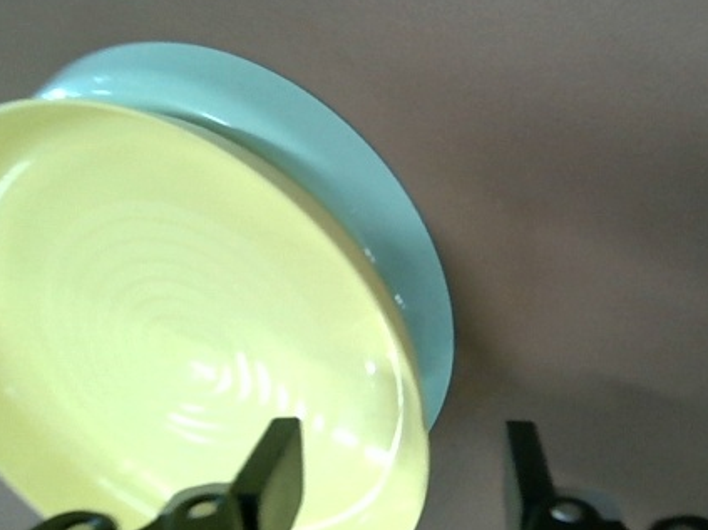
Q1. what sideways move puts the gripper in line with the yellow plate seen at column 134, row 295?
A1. Left by 9.6 centimetres.

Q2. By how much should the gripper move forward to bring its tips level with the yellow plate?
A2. 6.0 centimetres.

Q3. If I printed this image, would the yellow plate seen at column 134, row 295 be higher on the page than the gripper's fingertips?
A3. Yes.

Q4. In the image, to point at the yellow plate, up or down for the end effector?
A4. Up.

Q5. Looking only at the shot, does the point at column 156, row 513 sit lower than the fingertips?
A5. Yes.

